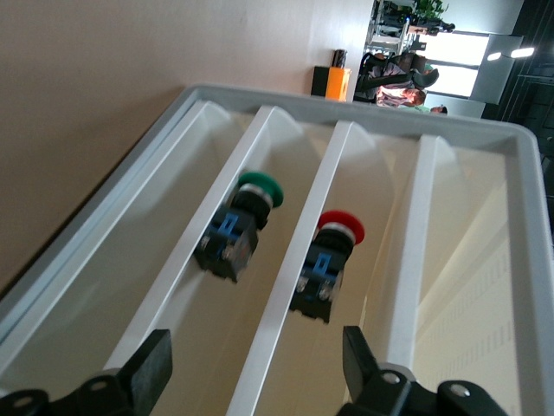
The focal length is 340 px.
- If something is placed just left of the red-capped button at (333, 261) in the picture, is it on the side of the red-capped button at (333, 261) that faces the green-capped button at (243, 225)?
- Yes
- If a scanner bar swept this photo starting at its right side, which would it pass over sooner, the red-capped button at (333, 261) or the green-capped button at (243, 225)?
- The red-capped button
